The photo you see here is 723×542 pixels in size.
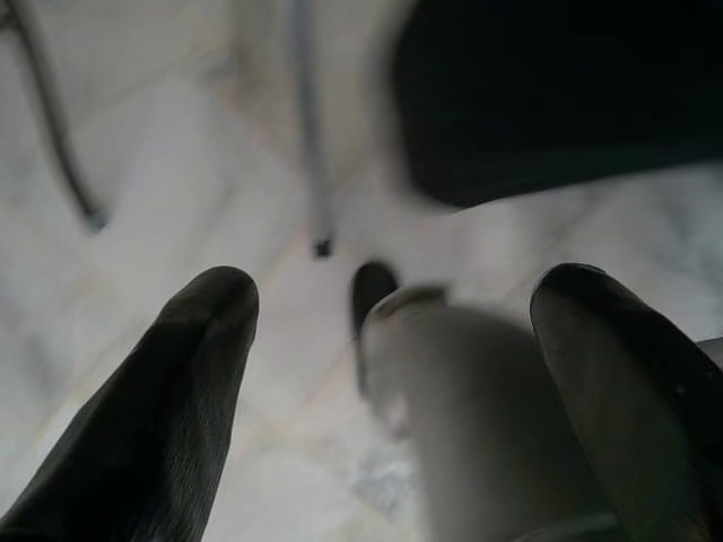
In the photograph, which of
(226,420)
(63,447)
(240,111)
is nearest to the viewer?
(63,447)

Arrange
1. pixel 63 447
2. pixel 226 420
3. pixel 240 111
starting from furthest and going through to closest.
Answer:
pixel 240 111
pixel 226 420
pixel 63 447

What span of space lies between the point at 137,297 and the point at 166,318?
58.8cm

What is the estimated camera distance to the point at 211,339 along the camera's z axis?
7.3 centimetres

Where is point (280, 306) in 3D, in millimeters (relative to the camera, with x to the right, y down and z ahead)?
(-109, 46, 605)

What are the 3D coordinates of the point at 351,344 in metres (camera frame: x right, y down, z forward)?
(-0.015, 0.098, 0.613)

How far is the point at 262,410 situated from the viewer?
0.616 m

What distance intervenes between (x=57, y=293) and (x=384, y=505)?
20.96 inches

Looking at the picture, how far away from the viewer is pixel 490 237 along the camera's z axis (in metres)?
0.610

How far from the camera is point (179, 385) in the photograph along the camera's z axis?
6.2 centimetres

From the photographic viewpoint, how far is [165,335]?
2.74 inches

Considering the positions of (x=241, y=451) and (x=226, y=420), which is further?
(x=241, y=451)

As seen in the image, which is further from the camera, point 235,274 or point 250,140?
point 250,140

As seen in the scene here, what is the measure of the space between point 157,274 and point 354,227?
10.55 inches

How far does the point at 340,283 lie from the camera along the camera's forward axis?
604 millimetres

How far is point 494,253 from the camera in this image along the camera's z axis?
0.613m

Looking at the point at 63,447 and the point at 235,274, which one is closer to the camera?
the point at 63,447

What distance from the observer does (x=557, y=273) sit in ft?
0.319

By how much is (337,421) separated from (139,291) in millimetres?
318

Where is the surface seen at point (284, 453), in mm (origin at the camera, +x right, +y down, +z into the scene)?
(-109, 250, 623)

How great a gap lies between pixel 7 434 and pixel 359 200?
57.5 centimetres

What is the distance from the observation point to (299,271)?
1.972 ft

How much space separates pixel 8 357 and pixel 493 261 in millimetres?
666
